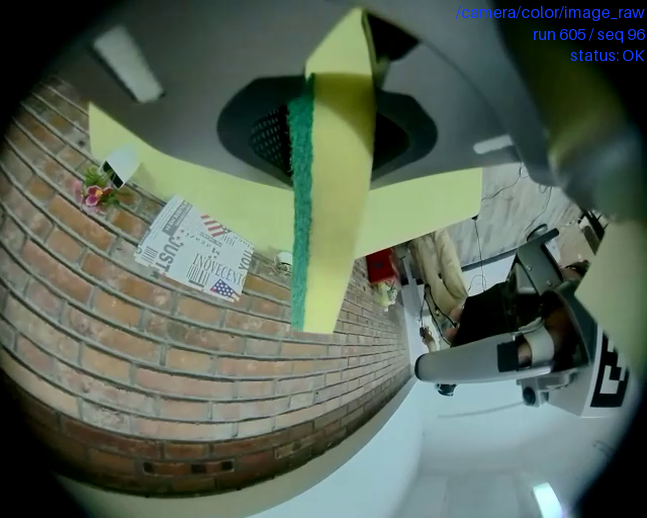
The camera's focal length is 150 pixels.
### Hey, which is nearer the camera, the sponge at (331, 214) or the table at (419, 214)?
sponge

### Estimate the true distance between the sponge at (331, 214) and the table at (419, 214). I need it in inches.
12.6

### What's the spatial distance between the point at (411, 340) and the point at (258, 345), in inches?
91.5

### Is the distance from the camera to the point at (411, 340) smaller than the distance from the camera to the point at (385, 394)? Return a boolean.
false

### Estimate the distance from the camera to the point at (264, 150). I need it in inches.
2.5

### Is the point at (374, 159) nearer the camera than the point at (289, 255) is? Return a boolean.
true

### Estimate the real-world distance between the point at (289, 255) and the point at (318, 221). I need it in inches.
14.7

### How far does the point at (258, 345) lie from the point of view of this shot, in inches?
15.0

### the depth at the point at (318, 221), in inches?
3.3

